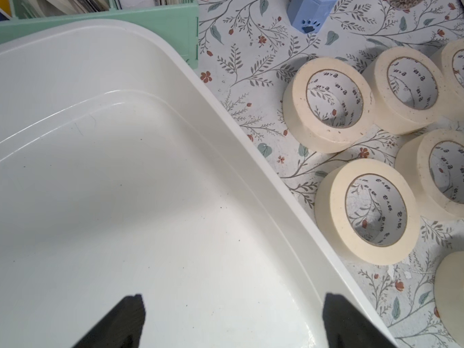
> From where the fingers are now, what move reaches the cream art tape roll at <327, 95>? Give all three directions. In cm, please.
14.4 right / 3.5 up / 29.1 forward
